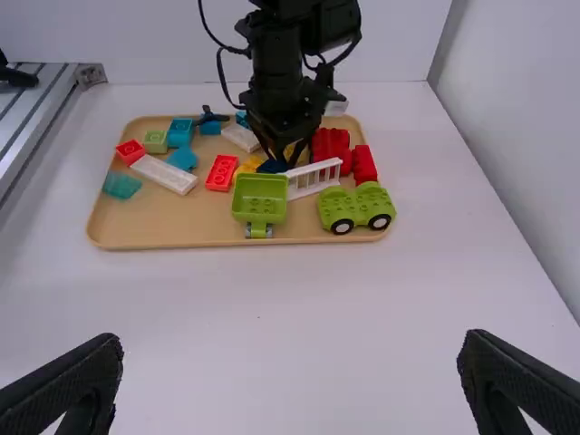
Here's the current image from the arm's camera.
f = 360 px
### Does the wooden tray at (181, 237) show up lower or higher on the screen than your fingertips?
higher

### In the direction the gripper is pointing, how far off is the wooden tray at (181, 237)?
about 31.4 cm

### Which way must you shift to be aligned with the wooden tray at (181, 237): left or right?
left

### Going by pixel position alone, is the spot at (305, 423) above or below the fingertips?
below

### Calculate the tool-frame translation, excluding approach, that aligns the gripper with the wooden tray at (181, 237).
left 13.7 cm, then down 13.6 cm

